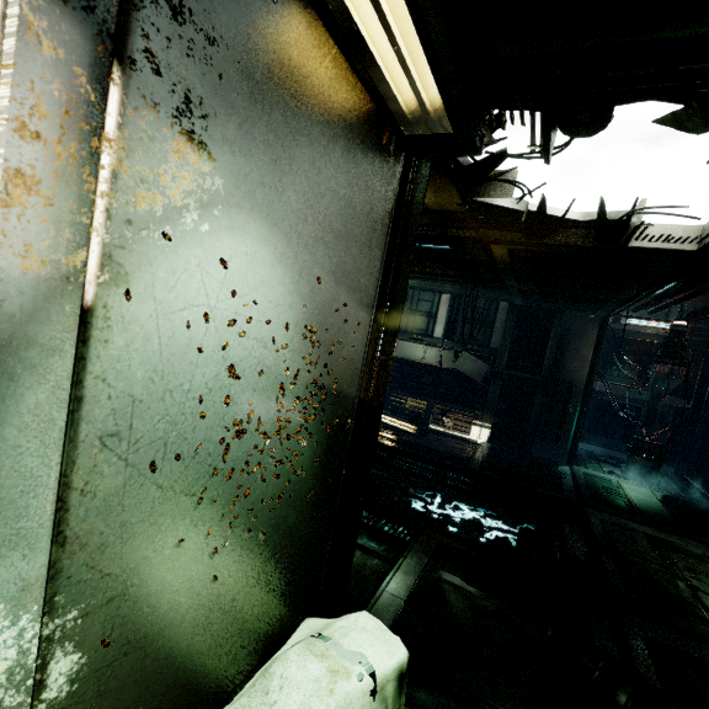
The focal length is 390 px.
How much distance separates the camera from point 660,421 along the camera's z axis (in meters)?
13.5

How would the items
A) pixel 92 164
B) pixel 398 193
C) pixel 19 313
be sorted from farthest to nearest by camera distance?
pixel 398 193 → pixel 92 164 → pixel 19 313

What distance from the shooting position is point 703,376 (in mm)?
13114

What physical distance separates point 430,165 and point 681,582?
6899mm

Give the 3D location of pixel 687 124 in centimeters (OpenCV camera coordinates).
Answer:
(197, -136, 240)

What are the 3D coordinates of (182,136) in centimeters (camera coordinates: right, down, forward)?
(-42, -54, 96)

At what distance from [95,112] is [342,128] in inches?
41.4

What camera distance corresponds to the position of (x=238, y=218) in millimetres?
1180

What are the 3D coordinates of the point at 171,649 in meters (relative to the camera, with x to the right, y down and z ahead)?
(-0.61, 0.99, 1.29)

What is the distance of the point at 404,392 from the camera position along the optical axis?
1362 centimetres

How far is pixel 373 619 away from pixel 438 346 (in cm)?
1178

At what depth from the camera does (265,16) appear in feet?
3.68

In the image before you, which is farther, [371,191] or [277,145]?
[371,191]

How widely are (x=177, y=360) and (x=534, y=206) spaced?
4737 mm

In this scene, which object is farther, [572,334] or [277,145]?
[572,334]

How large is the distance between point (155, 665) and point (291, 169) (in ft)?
5.55

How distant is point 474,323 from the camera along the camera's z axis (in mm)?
12501

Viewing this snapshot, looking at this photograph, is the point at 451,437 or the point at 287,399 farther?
the point at 451,437

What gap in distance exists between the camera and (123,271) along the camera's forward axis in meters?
0.89

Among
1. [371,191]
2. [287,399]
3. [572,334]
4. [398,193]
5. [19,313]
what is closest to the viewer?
[19,313]

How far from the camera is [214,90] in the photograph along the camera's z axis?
3.34 ft

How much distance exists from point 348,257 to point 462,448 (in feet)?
33.9

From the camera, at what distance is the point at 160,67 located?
0.88 metres
